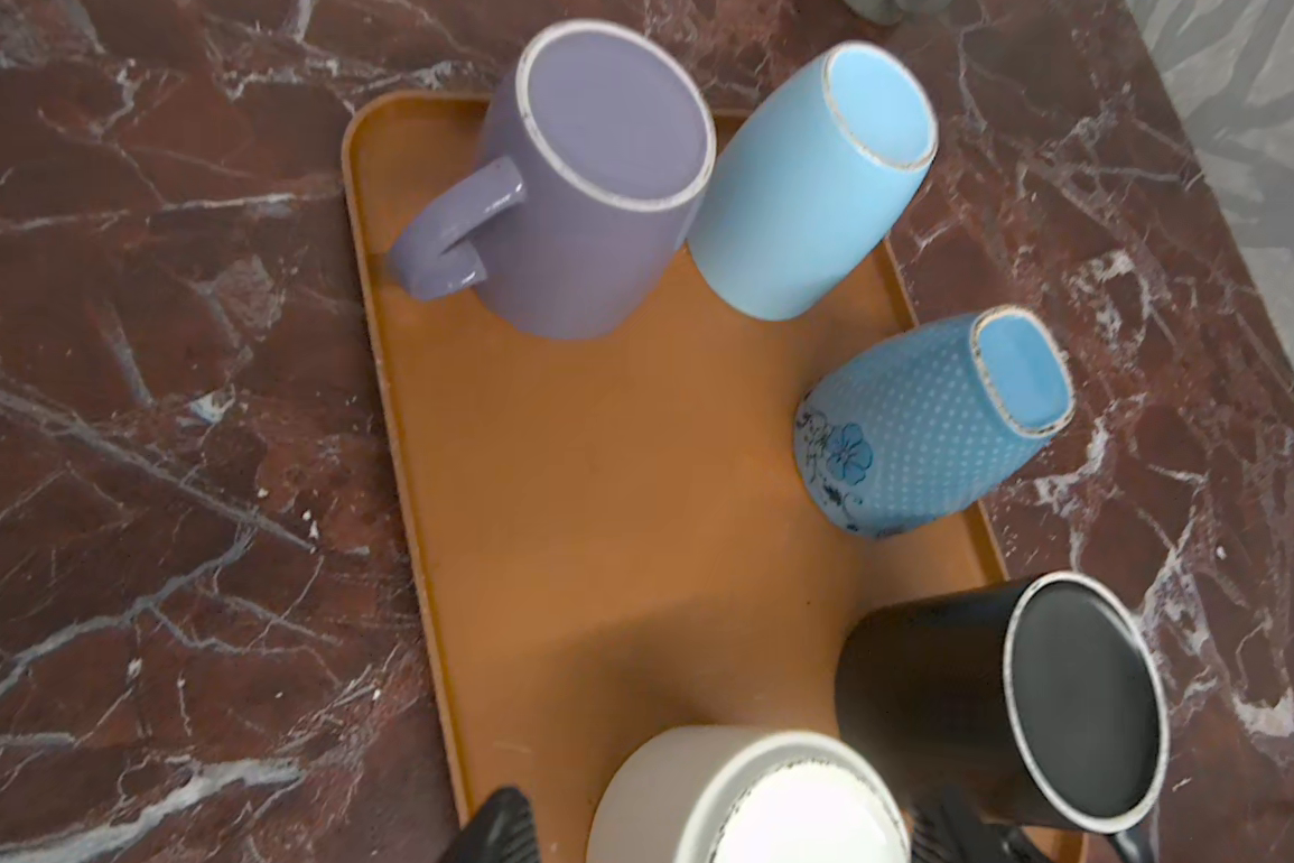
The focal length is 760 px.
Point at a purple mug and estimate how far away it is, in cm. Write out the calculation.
Pixel: (560, 226)
Edges: (493, 311), (666, 53)
Size in pixels = √((666 − 493)² + (311 − 53)²) = 311 px
Real size ≈ 11.5 cm
Depth = focal length × real size / size in pixels = 760 × 11.5 / 311 = 28.1 cm
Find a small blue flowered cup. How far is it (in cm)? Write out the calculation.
Pixel: (941, 409)
Edges: (801, 470), (1066, 371)
Size in pixels = √((1066 − 801)² + (470 − 371)²) = 283 px
Real size ≈ 11.7 cm
Depth = focal length × real size / size in pixels = 760 × 11.7 / 283 = 31.4 cm
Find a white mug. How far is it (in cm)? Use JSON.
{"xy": [746, 843], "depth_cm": 20.8}
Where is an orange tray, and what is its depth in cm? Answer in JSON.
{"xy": [642, 586], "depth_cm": 30.3}
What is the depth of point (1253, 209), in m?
0.697
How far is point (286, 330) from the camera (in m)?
0.277
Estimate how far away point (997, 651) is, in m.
0.253
